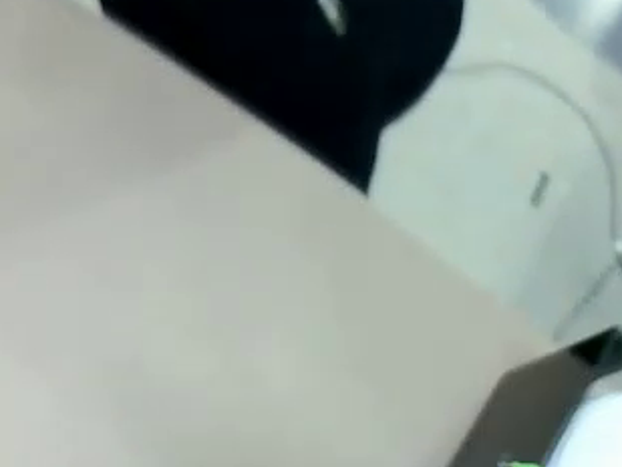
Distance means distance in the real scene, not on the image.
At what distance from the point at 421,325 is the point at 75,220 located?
0.758 ft

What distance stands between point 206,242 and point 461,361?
18.0cm

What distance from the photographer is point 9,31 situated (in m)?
0.484

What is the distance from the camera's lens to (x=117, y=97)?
48.1 cm

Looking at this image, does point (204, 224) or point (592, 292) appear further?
point (592, 292)

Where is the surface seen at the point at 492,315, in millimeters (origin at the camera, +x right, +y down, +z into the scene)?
(121, 53, 477)

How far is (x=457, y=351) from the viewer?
46.5 centimetres

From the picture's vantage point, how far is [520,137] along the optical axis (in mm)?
1613

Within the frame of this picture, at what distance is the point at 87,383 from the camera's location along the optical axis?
0.419 metres

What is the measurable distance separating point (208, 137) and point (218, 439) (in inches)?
7.72

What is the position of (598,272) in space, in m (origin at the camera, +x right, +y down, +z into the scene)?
(0.634, 0.076, 1.535)

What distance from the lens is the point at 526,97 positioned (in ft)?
5.426

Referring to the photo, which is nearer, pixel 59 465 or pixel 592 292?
pixel 59 465

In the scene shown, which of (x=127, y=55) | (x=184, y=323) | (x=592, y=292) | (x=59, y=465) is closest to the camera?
(x=59, y=465)

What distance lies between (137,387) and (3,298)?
0.102 metres

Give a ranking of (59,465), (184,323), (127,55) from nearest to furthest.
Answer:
(59,465)
(184,323)
(127,55)

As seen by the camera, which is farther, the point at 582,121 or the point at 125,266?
the point at 582,121

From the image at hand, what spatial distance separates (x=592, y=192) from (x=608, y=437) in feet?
4.627

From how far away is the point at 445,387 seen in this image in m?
0.455

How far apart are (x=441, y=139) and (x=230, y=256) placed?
118.5 centimetres

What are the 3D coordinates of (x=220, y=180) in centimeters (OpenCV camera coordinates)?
(-5.8, -3.5, 47.5)

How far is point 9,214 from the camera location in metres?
0.444

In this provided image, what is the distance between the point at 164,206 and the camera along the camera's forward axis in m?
0.463
